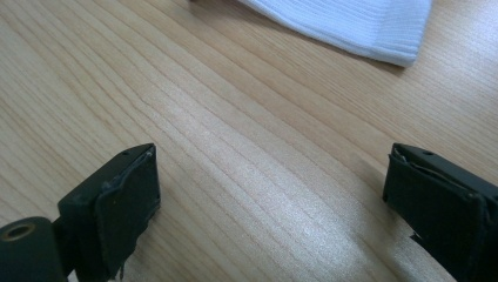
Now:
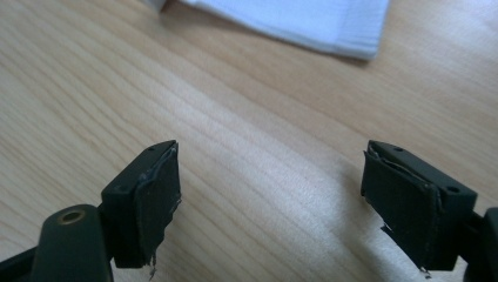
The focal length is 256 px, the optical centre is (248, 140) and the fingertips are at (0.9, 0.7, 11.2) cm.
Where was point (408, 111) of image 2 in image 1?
[446, 122]
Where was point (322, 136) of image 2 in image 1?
[355, 140]
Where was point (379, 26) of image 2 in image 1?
[420, 34]
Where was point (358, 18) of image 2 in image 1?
[397, 25]
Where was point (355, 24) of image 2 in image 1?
[394, 29]
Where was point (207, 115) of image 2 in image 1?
[233, 106]
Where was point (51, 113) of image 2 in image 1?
[65, 87]
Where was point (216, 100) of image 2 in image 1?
[243, 92]
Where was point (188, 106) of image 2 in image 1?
[214, 94]
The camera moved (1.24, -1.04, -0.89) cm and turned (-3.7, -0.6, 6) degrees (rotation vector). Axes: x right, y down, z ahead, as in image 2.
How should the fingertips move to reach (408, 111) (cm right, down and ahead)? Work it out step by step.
Same point in image 1: (446, 122)
Lens distortion: small
With the camera's turn undone = (446, 122) rotated by (3.7, 0.6, -6) degrees = (448, 84)
Shift in x = 448 - 408 = 40 px
Pixels from centre = 448 - 248 = 200 px
Depth = (focal length × move right - pixels from centre × move ahead) / shift = (256 × 1.24 - 200 × (-0.89)) / 40 = (317.44 - (-178)) / 40 = 495.44 / 40 = 12.4 cm
Right of the camera = (x - centre x) × depth / focal length = (408 - 248) × 12.4 / 256 = 7.8 cm
Down from the camera = (y - centre y) × depth / focal length = (111 - 140) × 12.4 / 256 = -1.4 cm
Offset = (right, down, depth) - fingertips = (7.8, -1.4, 12.4) - (0.9, 0.7, 11.2) = (6.9, -2.1, 1.2) cm
Would the fingertips close on that exact spot? no
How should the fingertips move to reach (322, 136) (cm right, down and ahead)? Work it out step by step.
Same point in image 1: (355, 140)
Lens distortion: small
With the camera's turn undone = (355, 140) rotated by (3.7, 0.6, -6) degrees = (357, 112)
Shift in x = 357 - 322 = 35 px
Pixels from centre = 357 - 248 = 109 px
Depth = (focal length × move right - pixels from centre × move ahead) / shift = (256 × 1.24 - 109 × (-0.89)) / 35 = (317.44 - (-97.01)) / 35 = 414.45 / 35 = 11.8 cm
Right of the camera = (x - centre x) × depth / focal length = (322 - 248) × 11.8 / 256 = 3.4 cm
Down from the camera = (y - centre y) × depth / focal length = (136 - 140) × 11.8 / 256 = -0.2 cm
Offset = (right, down, depth) - fingertips = (3.4, -0.2, 11.8) - (0.9, 0.7, 11.2) = (2.5, -0.9, 0.6) cm
Would the fingertips close on that exact spot? maybe
